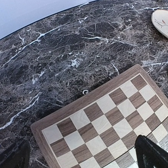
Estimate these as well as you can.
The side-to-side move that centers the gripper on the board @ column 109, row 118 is 5.6 cm to the right.
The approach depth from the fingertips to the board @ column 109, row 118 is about 12.7 cm.
